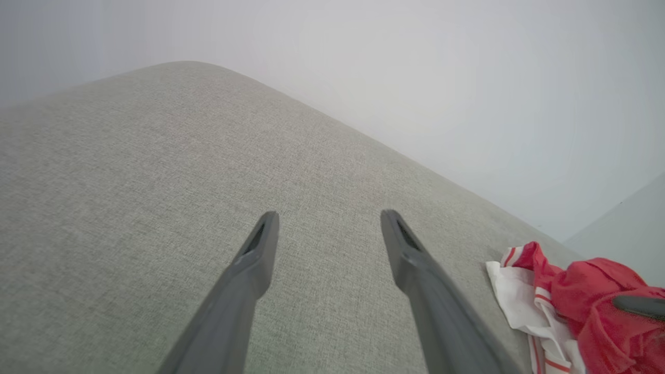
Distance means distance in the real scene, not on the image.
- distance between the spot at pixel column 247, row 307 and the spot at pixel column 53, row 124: 26.5cm
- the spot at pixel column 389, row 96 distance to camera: 56.3cm
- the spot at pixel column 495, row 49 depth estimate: 49.0cm
